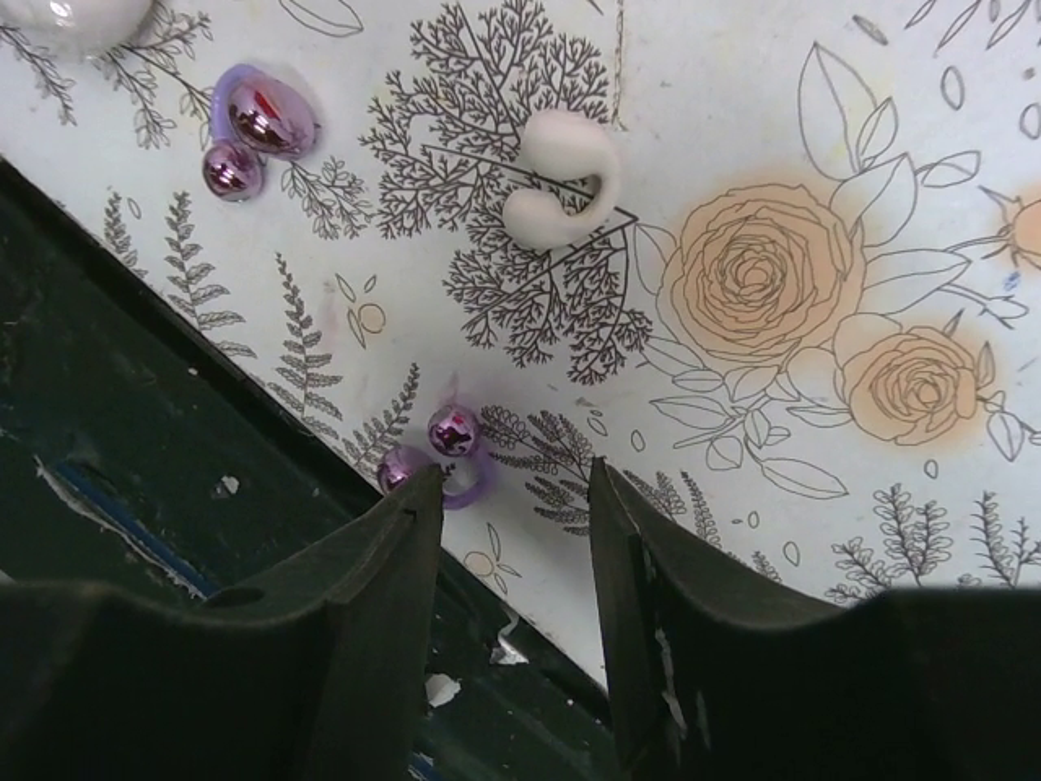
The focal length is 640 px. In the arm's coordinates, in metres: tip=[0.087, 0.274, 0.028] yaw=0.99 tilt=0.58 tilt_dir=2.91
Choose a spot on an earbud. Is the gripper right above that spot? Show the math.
Earbud: at (565, 147)
Where the gripper would land: (528, 455)
Error right in the image ≈ 0.010 m
Error up in the image ≈ 0.072 m
Image right, in the arm's axes = (cos(yaw), sin(yaw)) = (cos(0.99), sin(0.99)) = (0.549, 0.836)
Image up, in the arm's axes = (-sin(yaw), cos(yaw)) = (-0.836, 0.549)
Move = error right * image right + error up * image up = 0.010 * (0.549, 0.836) + 0.072 * (-0.836, 0.549) = (-0.055, 0.048) m
Target = tip + move = (0.087, 0.274) + (-0.055, 0.048) = (0.032, 0.322) m
Length of the move = sqrt((-0.055)^2 + 0.048^2) = 0.073 m
Lined up (within 0.02 m)? 0.073 >= 0.02, so no
